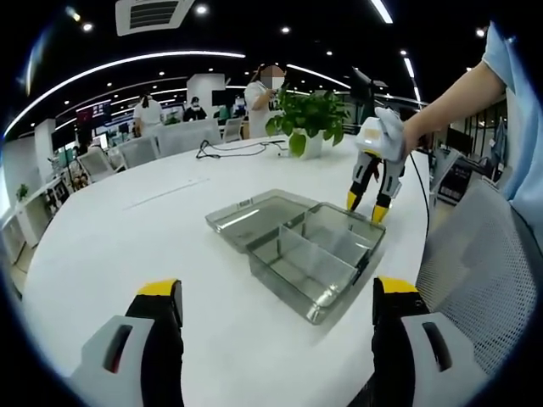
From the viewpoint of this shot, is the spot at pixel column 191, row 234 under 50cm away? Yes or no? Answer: yes
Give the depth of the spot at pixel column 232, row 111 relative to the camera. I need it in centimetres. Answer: 352.4cm
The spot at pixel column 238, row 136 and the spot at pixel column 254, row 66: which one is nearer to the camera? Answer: the spot at pixel column 238, row 136
